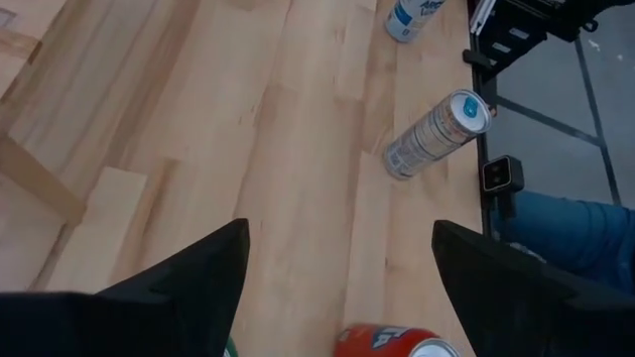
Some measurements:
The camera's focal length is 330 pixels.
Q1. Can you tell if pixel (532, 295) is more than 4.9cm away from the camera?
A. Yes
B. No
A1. A. Yes

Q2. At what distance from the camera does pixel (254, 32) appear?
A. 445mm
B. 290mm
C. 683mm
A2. A. 445mm

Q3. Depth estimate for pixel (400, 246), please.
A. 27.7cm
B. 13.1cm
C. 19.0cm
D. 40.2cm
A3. D. 40.2cm

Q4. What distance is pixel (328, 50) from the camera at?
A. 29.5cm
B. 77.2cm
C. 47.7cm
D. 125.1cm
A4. C. 47.7cm

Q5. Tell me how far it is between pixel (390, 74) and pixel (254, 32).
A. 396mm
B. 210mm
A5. B. 210mm

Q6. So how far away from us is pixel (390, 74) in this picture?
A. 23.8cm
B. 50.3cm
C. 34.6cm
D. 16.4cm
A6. B. 50.3cm

